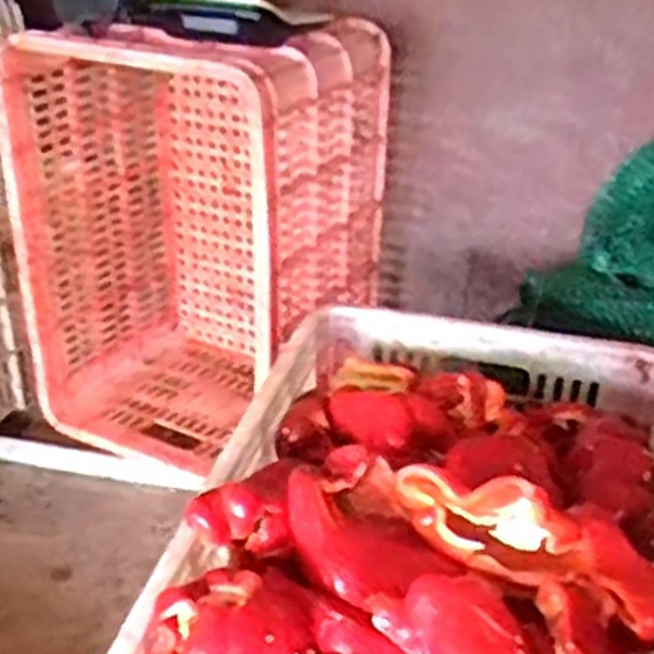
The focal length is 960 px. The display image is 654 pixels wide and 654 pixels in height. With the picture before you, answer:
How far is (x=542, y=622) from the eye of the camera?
62.8 cm

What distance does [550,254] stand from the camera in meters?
1.331

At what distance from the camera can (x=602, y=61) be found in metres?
1.222

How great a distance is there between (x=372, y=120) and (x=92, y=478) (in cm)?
56.6

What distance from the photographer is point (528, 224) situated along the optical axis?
4.346 feet

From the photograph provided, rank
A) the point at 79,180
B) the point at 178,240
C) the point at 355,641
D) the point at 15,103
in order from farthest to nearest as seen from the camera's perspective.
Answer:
the point at 178,240, the point at 79,180, the point at 15,103, the point at 355,641

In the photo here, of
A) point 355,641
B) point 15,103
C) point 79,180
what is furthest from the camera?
point 79,180

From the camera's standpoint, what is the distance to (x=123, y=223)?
1317 mm

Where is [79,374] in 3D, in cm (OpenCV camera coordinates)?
(-34.4, 6.6, 131.5)

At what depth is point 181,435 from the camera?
1.267m

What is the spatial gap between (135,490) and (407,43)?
672 mm

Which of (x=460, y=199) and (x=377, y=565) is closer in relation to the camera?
(x=377, y=565)

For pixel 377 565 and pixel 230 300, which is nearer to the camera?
pixel 377 565

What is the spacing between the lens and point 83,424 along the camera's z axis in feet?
4.122

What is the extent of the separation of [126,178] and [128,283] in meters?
0.158

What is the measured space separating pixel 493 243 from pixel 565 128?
19.3cm

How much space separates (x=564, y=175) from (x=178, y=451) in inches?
24.13

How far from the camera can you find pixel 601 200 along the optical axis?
124.3cm

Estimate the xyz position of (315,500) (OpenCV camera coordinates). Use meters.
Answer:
(-0.009, 0.125, 0.687)

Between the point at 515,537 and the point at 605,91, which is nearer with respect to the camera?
the point at 515,537

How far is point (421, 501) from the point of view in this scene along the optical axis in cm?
65.9

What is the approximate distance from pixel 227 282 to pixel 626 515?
794 millimetres

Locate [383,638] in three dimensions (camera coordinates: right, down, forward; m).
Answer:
(0.036, 0.199, 0.606)
